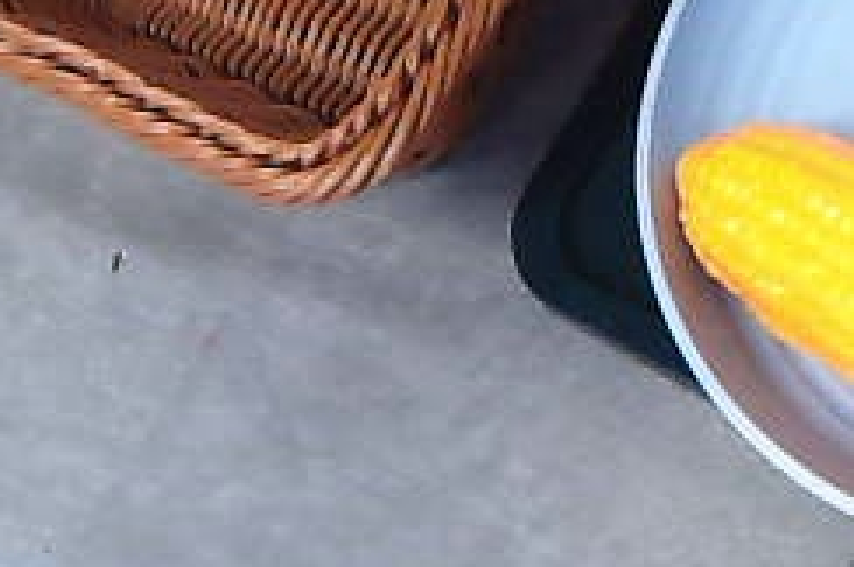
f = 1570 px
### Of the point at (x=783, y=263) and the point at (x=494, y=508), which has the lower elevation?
point at (x=494, y=508)

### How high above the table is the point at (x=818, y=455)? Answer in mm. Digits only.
19

